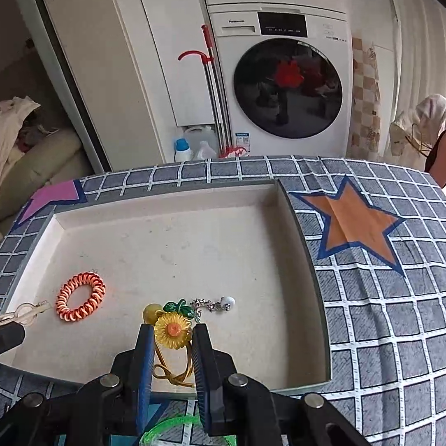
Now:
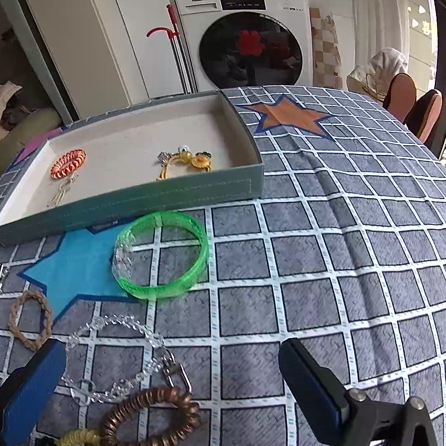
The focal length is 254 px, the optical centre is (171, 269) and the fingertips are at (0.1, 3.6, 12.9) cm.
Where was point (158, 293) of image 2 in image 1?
out of view
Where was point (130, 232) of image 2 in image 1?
[156, 436]
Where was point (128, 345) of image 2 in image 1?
out of view
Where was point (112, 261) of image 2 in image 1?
out of view
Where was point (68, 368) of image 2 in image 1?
out of view
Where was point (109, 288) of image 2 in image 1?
out of view
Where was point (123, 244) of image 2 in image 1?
out of view
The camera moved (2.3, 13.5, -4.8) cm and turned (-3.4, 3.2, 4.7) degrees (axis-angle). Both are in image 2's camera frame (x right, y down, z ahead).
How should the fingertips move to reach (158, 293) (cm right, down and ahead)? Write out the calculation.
In image 1: out of view, so can't triangulate
Depth ≈ 16.8 cm
Right of the camera = (x - centre x) * depth / focal length = (158 - 171) * 16.8 / 254 = -0.9 cm
Down from the camera = (y - centre y) * depth / focal length = (293 - 269) * 16.8 / 254 = 1.6 cm
From the fingertips = (right, down, depth) - fingertips = (-0.9, 1.6, 16.8) - (0.1, 3.6, 12.9) = (-1.0, -2.0, 3.9) cm
Between the fingers? no
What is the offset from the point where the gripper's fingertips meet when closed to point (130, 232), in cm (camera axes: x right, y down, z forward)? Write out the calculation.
In image 1: (156, 436)
Lens distortion: too large to triangulate
Depth ≈ 20.1 cm
Right of the camera = (x - centre x) * depth / focal length = (130 - 171) * 20.1 / 254 = -3.2 cm
Down from the camera = (y - centre y) * depth / focal length = (232 - 269) * 20.1 / 254 = -2.9 cm
From the fingertips = (right, down, depth) - fingertips = (-3.2, -2.9, 20.1) - (0.1, 3.6, 12.9) = (-3.3, -6.5, 7.2) cm
Between the fingers? no
